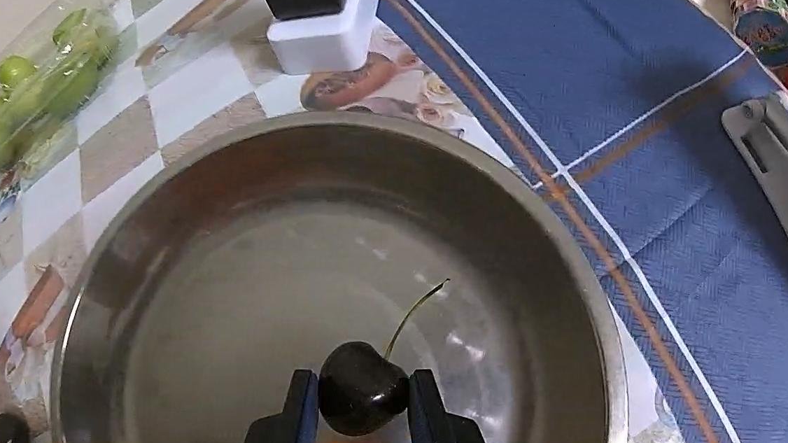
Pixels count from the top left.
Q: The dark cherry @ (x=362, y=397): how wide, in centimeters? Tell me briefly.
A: The dark cherry @ (x=362, y=397) is approximately 2.6 cm in width.
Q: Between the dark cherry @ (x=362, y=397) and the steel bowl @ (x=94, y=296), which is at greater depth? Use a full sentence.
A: Checking the dark cherry @ (x=362, y=397) against the steel bowl @ (x=94, y=296), the farther from the camera turns out to be the steel bowl.
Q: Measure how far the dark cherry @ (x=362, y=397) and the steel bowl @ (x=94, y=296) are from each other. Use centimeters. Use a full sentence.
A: The dark cherry @ (x=362, y=397) and the steel bowl @ (x=94, y=296) sit about 14.2 cm from each other.
